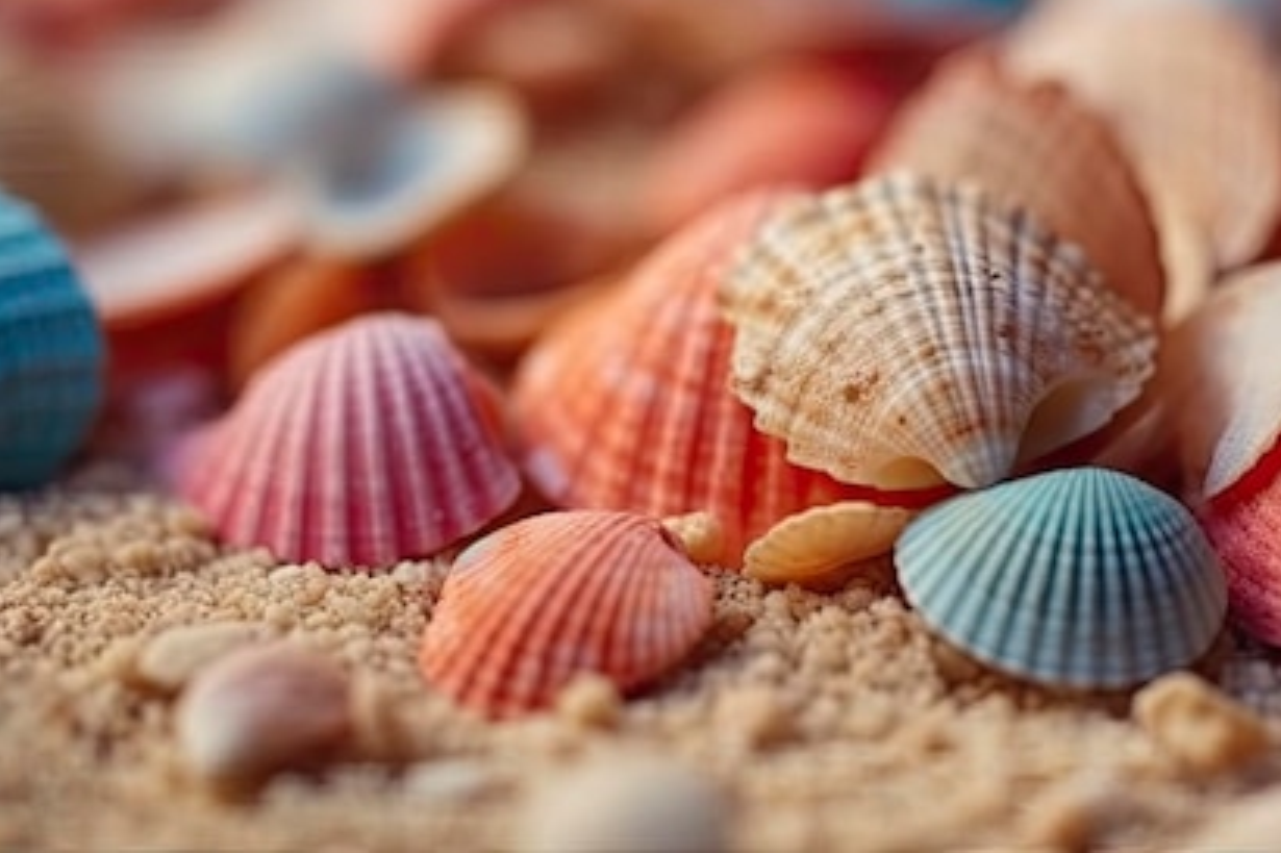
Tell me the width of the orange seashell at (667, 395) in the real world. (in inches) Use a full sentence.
The span of the orange seashell at (667, 395) from edge to edge is 1.2 in.
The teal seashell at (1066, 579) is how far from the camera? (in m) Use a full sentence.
Seen from the camera, the teal seashell at (1066, 579) lies at a depth of 0.223 m.
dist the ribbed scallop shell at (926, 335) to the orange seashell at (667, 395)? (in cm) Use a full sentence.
The estimated distance from the orange seashell at (667, 395) to the ribbed scallop shell at (926, 335) is 2.3 cm.
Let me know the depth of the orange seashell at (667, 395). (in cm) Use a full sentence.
In this image, the depth of the orange seashell at (667, 395) is roughly 24.9 cm.
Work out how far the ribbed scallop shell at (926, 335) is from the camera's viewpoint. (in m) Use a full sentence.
From the viewpoint of this photo, the ribbed scallop shell at (926, 335) is 0.237 m away.
